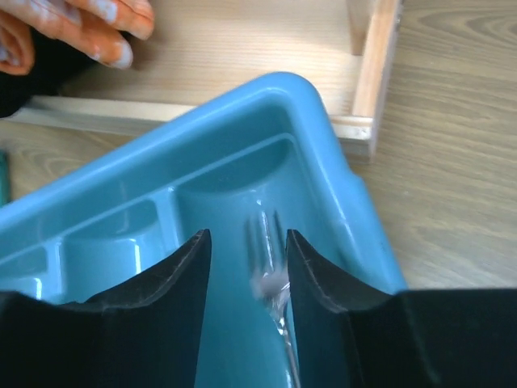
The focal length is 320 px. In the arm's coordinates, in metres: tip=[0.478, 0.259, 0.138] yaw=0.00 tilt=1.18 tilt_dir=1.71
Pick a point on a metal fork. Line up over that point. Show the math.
Metal fork: at (266, 243)
Spot straight below the gripper: (303, 258)
Offset right in the image ≈ -0.026 m
Offset up in the image ≈ 0.011 m
Image right, in the arm's axes = (cos(yaw), sin(yaw)) = (cos(0.00), sin(0.00)) = (1.000, 0.000)
Image up, in the arm's axes = (-sin(yaw), cos(yaw)) = (0.000, 1.000)
Move = offset right × image right + offset up × image up = -0.026 × (1.000, 0.000) + 0.011 × (0.000, 1.000) = (-0.026, 0.011) m
Target = tip + move = (0.478, 0.259) + (-0.026, 0.011) = (0.452, 0.270) m
Distance to move = √((-0.026)² + 0.011²) = 0.028 m
Lined up already (within 0.02 m)? 0.028 ≥ 0.02, so no
